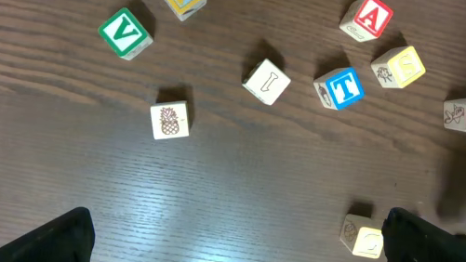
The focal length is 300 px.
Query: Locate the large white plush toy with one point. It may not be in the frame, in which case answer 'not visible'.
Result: not visible
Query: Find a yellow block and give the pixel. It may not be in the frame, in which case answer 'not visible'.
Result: <364, 237>
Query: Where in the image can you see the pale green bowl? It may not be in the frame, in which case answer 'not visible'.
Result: not visible
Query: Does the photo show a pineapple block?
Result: yes
